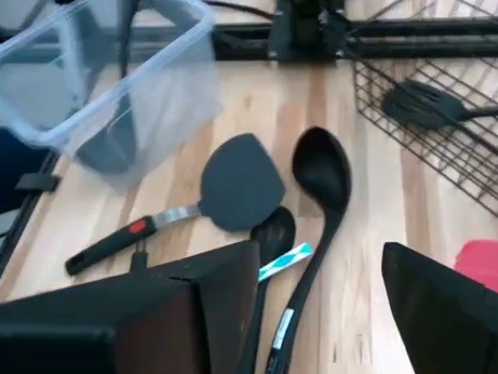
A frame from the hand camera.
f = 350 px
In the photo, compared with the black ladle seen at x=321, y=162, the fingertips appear lower.
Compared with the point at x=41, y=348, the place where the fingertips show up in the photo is higher.
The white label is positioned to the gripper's left.
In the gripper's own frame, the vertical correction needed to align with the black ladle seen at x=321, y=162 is 0.056 m down.
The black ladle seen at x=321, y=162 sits 0.324 m from the gripper's fingertips.
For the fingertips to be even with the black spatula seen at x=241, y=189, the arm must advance 0.316 m.
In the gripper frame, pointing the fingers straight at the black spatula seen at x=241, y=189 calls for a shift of 0.070 m left and 0.091 m down.
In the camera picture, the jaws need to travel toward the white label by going down.
